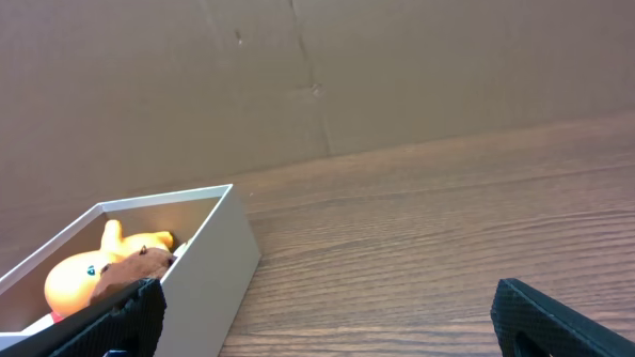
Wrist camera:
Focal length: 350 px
Operator: Are the camera and pixel column 497, row 188 separated by more than 1 metre? True or false?
Robot: false
Operator: Are the camera and pixel column 224, row 145 separated by more than 1 metre? True or false?
Robot: false
Operator: Are the camera and pixel column 444, row 150 separated by more than 1.3 metres? True or false?
Robot: false
Operator: Are the camera and pixel column 543, row 58 separated by more than 0.3 metres? True or false?
Robot: true
Operator: Are the camera and pixel column 334, row 31 separated by more than 1 metre? True or false?
Robot: false
Operator: Are the camera and pixel column 402, row 49 separated by more than 0.92 metres? True or false?
Robot: false
Operator: How far is pixel column 444, row 150 located from pixel column 402, row 49?
Robot: 0.174 metres
